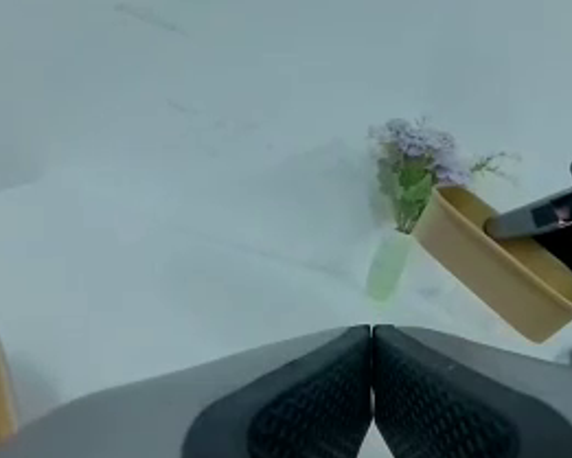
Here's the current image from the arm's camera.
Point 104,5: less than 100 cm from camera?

Yes

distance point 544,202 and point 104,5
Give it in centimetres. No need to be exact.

69 cm

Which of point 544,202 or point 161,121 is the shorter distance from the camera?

Point 544,202

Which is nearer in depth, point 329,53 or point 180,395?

Point 180,395

